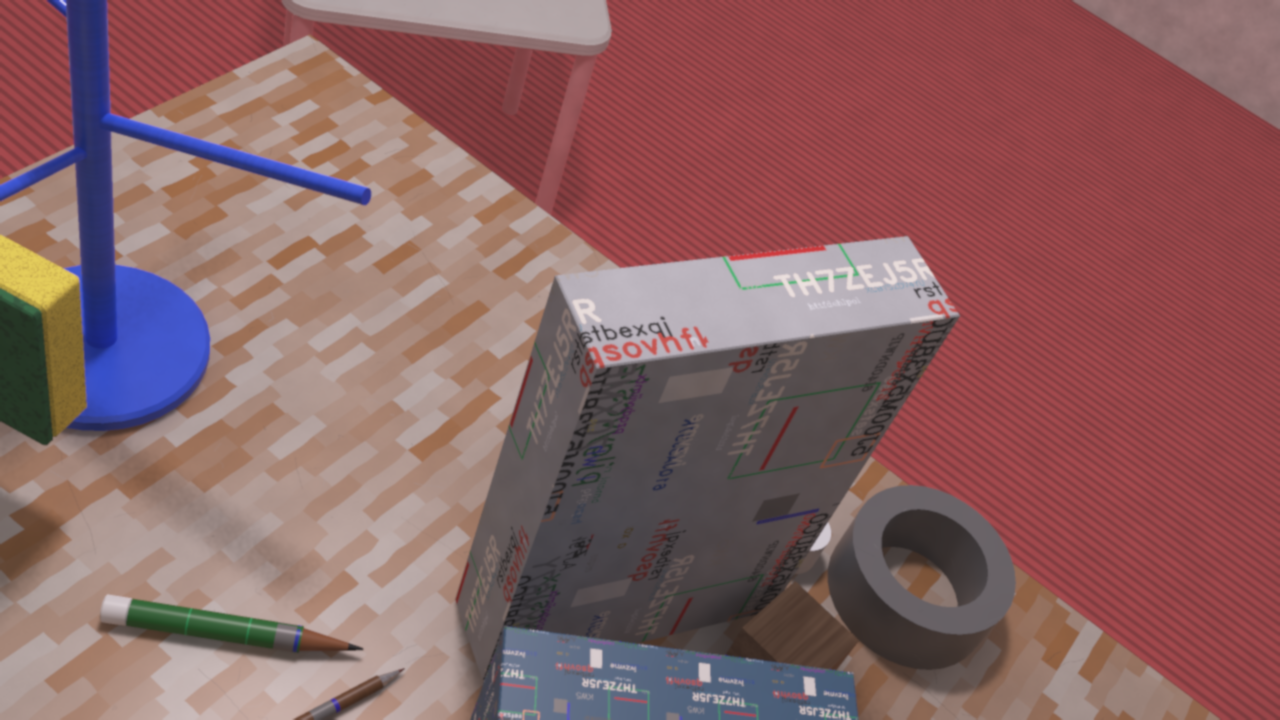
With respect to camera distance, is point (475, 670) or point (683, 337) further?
point (475, 670)

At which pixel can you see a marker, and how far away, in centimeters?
[217, 626], 79.6 centimeters

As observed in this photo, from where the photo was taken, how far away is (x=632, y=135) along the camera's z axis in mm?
2494

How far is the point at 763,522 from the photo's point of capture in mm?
807

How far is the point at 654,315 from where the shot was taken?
0.646 metres

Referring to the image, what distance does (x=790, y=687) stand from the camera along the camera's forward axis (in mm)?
632

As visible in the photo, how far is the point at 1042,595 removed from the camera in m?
0.988

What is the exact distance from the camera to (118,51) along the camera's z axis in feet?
7.514

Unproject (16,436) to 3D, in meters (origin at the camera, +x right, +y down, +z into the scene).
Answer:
(-0.386, 0.047, 0.859)

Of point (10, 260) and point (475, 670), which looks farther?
point (475, 670)

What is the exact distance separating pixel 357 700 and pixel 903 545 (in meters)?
0.399

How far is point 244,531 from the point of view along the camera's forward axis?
85.7cm

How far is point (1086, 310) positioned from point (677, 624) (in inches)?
71.88

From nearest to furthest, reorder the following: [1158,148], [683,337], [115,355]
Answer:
[683,337] < [115,355] < [1158,148]

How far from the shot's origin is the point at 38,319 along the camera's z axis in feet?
2.255

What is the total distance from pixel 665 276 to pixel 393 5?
1.261m

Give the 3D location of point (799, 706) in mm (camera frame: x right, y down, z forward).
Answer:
(72, 157, 627)
